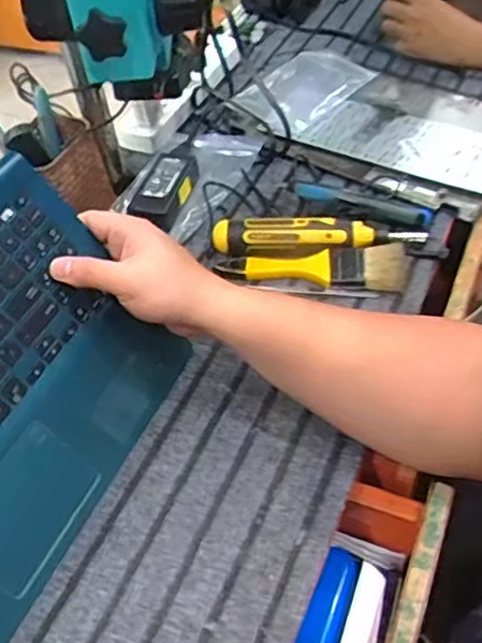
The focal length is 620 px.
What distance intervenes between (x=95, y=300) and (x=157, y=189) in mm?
228

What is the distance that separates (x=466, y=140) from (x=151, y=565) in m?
0.61

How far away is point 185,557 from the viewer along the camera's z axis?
1.537 feet

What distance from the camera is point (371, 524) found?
21.38 inches

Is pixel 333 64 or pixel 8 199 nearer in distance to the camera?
pixel 8 199

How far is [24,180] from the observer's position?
485mm

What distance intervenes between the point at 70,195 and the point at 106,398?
0.25m

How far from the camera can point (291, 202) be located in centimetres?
71.2

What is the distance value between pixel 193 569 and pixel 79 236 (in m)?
0.28

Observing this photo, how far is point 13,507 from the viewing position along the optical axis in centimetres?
45.7

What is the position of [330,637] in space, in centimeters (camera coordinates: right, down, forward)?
(7.0, 24.8, 49.0)

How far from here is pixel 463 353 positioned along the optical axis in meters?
0.46

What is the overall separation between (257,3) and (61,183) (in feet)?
1.97

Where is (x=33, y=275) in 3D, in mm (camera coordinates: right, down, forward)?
(-160, -36, 485)

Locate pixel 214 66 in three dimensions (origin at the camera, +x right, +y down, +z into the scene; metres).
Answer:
(-0.038, -0.365, 0.888)

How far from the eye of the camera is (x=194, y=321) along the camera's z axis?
49.3 centimetres

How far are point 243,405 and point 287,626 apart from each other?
0.601 feet

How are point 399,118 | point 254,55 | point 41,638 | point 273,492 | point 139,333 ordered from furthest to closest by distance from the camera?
point 254,55
point 399,118
point 139,333
point 273,492
point 41,638

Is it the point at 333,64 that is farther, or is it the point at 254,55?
the point at 254,55

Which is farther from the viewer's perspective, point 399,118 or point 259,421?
point 399,118

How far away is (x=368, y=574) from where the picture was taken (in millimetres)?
506

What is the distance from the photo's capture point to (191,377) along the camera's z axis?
574mm

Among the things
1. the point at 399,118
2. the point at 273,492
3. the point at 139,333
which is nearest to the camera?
the point at 273,492
